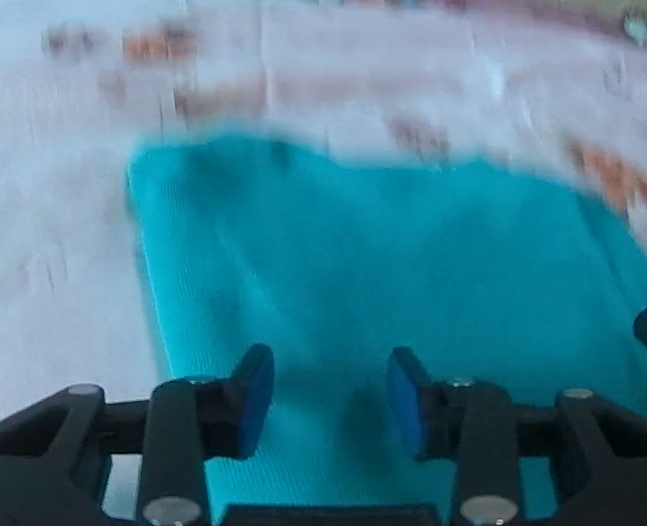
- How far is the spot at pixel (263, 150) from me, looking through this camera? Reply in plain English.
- The camera depth at the spot at pixel (263, 150) is 27.9 centimetres.
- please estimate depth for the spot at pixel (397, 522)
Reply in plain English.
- The spot at pixel (397, 522) appears at a camera distance of 6.3 centimetres.
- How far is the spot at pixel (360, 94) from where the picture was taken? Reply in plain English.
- Measured from the camera, the spot at pixel (360, 94) is 37.1 centimetres away.
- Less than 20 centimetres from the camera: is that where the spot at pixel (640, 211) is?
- no
